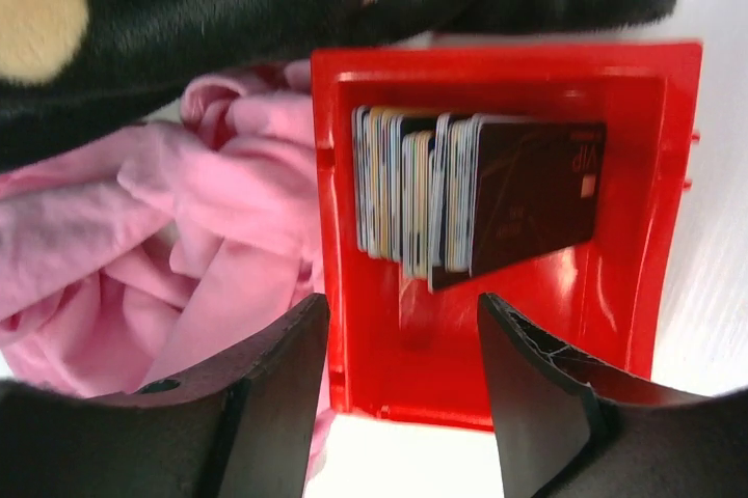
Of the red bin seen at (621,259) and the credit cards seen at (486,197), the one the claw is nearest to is the credit cards.
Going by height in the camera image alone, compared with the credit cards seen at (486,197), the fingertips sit lower.
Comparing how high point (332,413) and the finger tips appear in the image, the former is lower.
